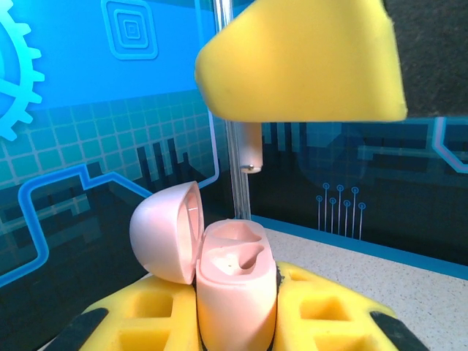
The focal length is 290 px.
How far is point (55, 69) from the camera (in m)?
0.48
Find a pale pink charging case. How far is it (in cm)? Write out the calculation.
Pixel: (229, 255)
Endpoints: (159, 191), (272, 335)
Apparent size = sqrt((272 - 159)^2 + (335 - 191)^2) = 183 px
True size ≈ 4.5 cm
Distance from the camera = focal length * true size / apparent size = 290 * 4.5 / 183 = 7.1 cm
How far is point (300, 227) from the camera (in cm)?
82.3
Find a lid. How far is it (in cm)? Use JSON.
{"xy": [166, 223], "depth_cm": 6.3}
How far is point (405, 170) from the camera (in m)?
0.62
